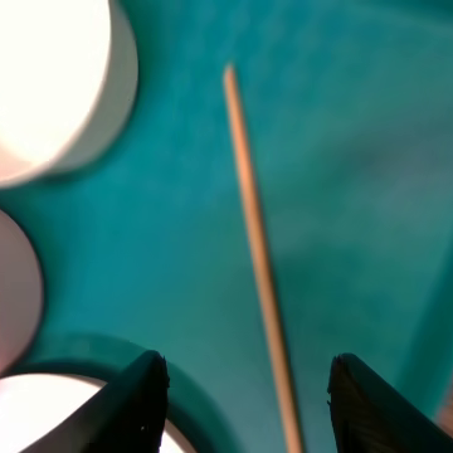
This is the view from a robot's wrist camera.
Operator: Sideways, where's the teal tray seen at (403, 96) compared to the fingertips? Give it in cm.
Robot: Should be 7.0 centimetres right.
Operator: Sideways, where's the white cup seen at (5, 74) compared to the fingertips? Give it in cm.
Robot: Should be 12.8 centimetres left.
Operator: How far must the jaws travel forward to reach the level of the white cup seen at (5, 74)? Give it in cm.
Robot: 15.5 centimetres or so.
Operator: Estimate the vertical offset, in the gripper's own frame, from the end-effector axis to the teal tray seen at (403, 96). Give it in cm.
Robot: Move the gripper 4.8 centimetres up.
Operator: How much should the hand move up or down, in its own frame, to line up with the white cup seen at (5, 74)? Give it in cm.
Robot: Shift 5.4 centimetres up.
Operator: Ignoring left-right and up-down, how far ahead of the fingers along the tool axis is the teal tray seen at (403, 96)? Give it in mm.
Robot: Approx. 119 millimetres.
